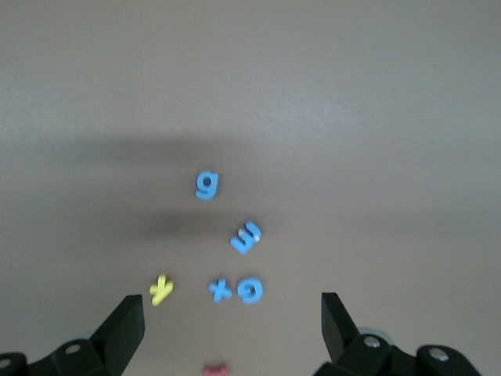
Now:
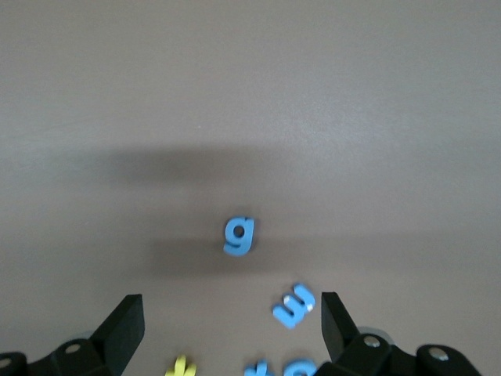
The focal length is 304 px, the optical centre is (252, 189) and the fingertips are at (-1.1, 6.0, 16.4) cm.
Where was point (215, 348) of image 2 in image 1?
[187, 268]
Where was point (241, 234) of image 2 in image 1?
[208, 184]
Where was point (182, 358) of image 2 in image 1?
[163, 275]
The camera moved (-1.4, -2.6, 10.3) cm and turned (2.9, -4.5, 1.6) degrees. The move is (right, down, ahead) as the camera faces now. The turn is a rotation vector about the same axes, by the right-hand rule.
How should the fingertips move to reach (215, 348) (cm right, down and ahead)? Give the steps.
Same point in image 1: (187, 268)
Lens distortion: small
Without the rotation = (187, 268) rotated by (-2.9, 4.5, -1.6) degrees = (213, 285)
Shift in y = 285 - 348 = -63 px
Pixels from centre = 285 - 189 = 96 px
Depth = (focal length * move down - pixels from centre * move ahead) / shift = (304 * (-2.6) - 96 * 10.3) / (-63) = (-790.4 - 988.8) / (-63) = -1779.2 / (-63) = 28.2 cm
Right of the camera = (x - centre x) * depth / focal length = (215 - 252) * 28.2 / 304 = -3.4 cm
Down from the camera = (y - centre y) * depth / focal length = (348 - 189) * 28.2 / 304 = 14.7 cm
From the fingertips = (right, down, depth) - fingertips = (-3.4, 14.7, 28.2) - (-1.1, 6.0, 16.4) = (-2.3, 8.7, 11.8) cm
Between the fingers? no
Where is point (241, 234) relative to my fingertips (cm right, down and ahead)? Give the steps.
Same point in image 1: (208, 184)
Lens distortion: small
Without the rotation = (208, 184) rotated by (-2.9, 4.5, -1.6) degrees = (232, 200)
Shift in y = 200 - 234 = -34 px
Pixels from centre = 200 - 189 = 11 px
Depth = (focal length * move down - pixels from centre * move ahead) / shift = (304 * (-2.6) - 11 * 10.3) / (-34) = (-790.4 - 113.3) / (-34) = -903.7 / (-34) = 26.6 cm
Right of the camera = (x - centre x) * depth / focal length = (241 - 252) * 26.6 / 304 = -1.0 cm
Down from the camera = (y - centre y) * depth / focal length = (234 - 189) * 26.6 / 304 = 3.9 cm
From the fingertips = (right, down, depth) - fingertips = (-1.0, 3.9, 26.6) - (-1.1, 6.0, 16.4) = (0.1, -2.1, 10.2) cm
Between the fingers? no
